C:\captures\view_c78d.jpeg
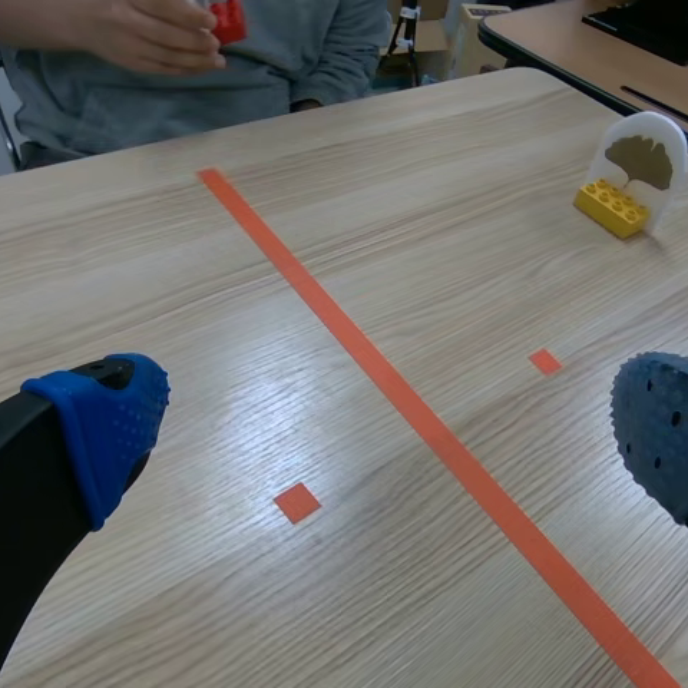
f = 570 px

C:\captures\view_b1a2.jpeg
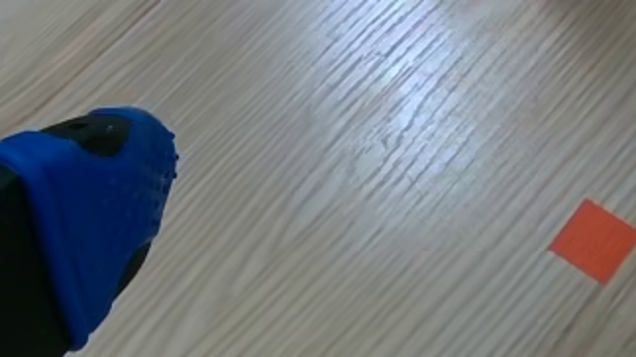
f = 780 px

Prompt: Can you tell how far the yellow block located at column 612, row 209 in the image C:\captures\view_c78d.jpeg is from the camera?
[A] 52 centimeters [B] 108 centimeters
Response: [A] 52 centimeters

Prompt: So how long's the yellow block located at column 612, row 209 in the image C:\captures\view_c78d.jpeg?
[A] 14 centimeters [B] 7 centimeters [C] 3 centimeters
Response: [B] 7 centimeters

